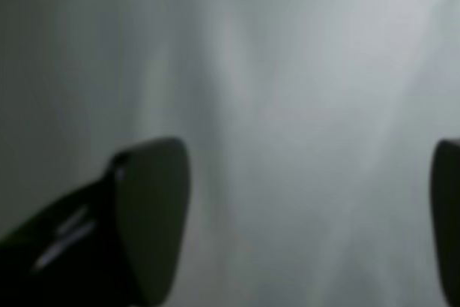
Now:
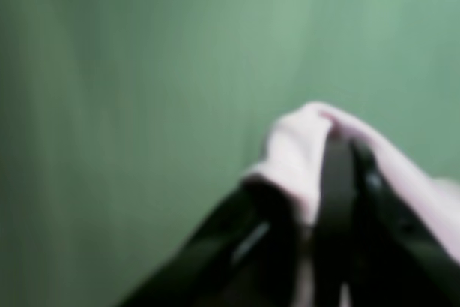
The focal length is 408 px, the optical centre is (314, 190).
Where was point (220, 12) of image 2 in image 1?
[345, 78]
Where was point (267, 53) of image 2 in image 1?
[376, 106]
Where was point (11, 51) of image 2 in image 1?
[223, 102]
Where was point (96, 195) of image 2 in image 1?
[271, 197]
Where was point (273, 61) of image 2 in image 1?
[380, 112]
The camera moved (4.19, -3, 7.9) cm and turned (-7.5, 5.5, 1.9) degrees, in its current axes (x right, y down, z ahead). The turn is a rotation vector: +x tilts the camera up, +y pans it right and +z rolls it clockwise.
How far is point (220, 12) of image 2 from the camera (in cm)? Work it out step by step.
Same point in image 1: (345, 78)
Lens distortion: small
Without the rotation = (345, 78) rotated by (7.5, -5.5, -1.9) degrees = (301, 18)
Disparity in x = 301 - 220 = 81 px
Pixels from centre = 301 - 314 = -13 px
Depth = (focal length · move right - pixels from centre · move ahead) / disparity = (408 · 4.19 - (-13) · 7.9) / 81 = (1709.52 - (-102.7)) / 81 = 1812.22 / 81 = 22.4 cm
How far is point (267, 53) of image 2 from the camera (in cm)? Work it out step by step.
Same point in image 1: (376, 106)
Lens distortion: small
Without the rotation = (376, 106) rotated by (7.5, -5.5, -1.9) degrees = (334, 48)
Disparity in x = 334 - 267 = 67 px
Pixels from centre = 334 - 314 = 20 px
Depth = (focal length · move right - pixels from centre · move ahead) / disparity = (408 · 4.19 - 20 · 7.9) / 67 = (1709.52 - 158) / 67 = 1551.52 / 67 = 23.2 cm
